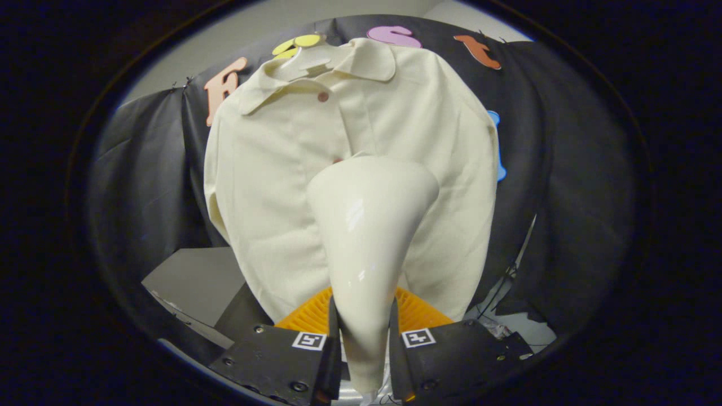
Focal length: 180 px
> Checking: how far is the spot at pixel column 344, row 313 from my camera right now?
Around 9.7 cm
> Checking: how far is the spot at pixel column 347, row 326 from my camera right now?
Around 9.4 cm
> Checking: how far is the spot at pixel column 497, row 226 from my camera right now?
Around 48.7 cm
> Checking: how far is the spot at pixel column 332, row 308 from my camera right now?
Around 9.7 cm
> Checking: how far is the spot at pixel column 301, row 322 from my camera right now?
Around 8.0 cm
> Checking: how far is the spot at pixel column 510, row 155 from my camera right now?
Around 42.5 cm
